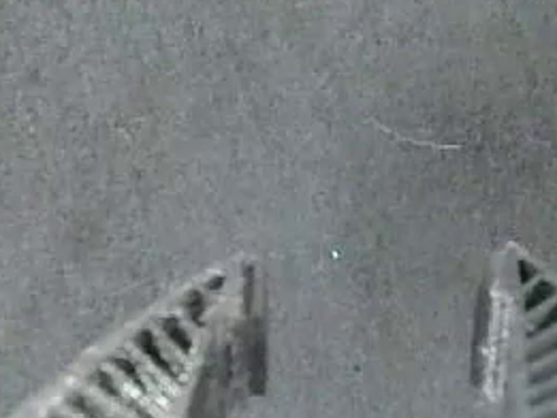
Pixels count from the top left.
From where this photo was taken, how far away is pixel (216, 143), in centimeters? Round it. approximately 17cm
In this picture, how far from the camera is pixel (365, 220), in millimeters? approximately 169mm
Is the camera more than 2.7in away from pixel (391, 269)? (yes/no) yes
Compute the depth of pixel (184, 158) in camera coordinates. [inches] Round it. approximately 7in
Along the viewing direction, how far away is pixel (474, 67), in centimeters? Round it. approximately 17cm
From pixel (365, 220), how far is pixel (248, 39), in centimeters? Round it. approximately 4cm
